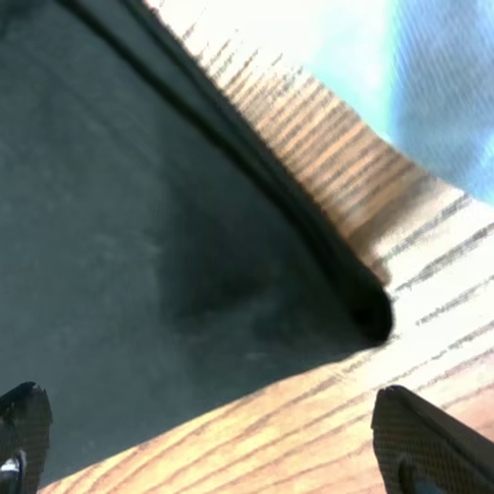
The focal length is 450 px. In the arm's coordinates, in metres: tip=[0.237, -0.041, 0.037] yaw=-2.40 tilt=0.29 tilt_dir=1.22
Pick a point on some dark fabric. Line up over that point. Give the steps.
Dark fabric: at (44, 231)
Going straight down, the gripper lands at: (251, 282)
Offset right in the image ≈ -0.070 m
Offset up in the image ≈ 0.006 m
Image right, in the arm's axes = (cos(yaw), sin(yaw)) = (cos(-2.40), sin(-2.40)) = (-0.737, -0.675)
Image up, in the arm's axes = (-sin(yaw), cos(yaw)) = (0.675, -0.737)
Move = offset right * image right + offset up * image up = -0.070 * (-0.737, -0.675) + 0.006 * (0.675, -0.737) = (0.056, 0.043) m
New position = tip + move = (0.237, -0.041) + (0.056, 0.043) = (0.293, 0.002) m
Length of the move = sqrt(0.056^2 + 0.043^2) = 0.071 m
Lined up to begin with (within 0.02 m)? 0.071 >= 0.02, so no
